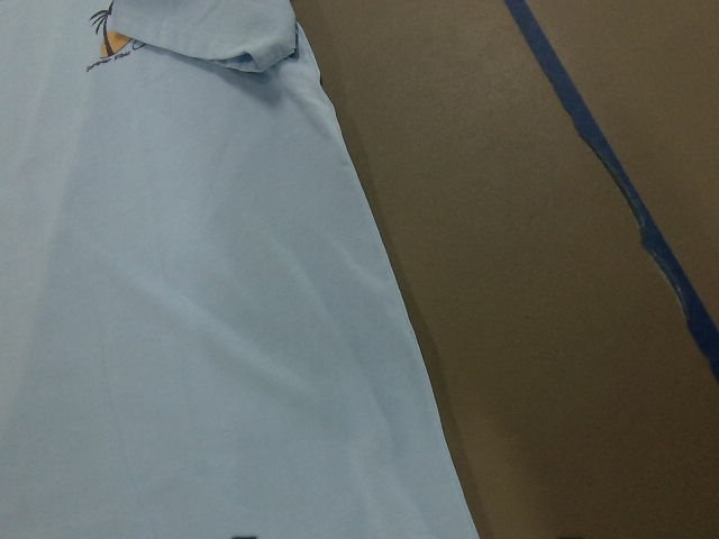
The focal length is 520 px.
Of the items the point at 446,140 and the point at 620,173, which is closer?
the point at 620,173

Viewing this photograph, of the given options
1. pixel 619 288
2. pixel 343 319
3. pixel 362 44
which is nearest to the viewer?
pixel 619 288

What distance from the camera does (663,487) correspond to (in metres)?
0.214

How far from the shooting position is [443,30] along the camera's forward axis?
1.022ft

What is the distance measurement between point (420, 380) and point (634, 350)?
98mm

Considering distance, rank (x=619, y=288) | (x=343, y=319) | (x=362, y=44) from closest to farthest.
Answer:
1. (x=619, y=288)
2. (x=343, y=319)
3. (x=362, y=44)

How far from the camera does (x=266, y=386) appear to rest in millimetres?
286

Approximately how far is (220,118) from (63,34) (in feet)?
0.677

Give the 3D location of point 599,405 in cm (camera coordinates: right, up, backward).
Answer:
(10.6, -6.1, -23.0)

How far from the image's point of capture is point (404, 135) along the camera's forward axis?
0.986 feet

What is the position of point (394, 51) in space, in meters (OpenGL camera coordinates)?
(0.021, 0.133, -0.319)

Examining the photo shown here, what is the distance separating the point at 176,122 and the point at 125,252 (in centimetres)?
9.7

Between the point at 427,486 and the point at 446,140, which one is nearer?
the point at 427,486

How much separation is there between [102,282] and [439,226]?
8.96 inches

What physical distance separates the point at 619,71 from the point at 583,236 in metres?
0.092

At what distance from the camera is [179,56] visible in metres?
0.385

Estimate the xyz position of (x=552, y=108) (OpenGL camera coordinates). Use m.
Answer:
(0.101, 0.084, -0.275)

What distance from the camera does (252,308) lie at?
11.94 inches

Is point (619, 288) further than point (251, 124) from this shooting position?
No

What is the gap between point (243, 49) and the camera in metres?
0.335

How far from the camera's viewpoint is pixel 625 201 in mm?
250

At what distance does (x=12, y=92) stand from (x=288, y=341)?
356 millimetres

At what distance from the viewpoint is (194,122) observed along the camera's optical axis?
0.360 meters
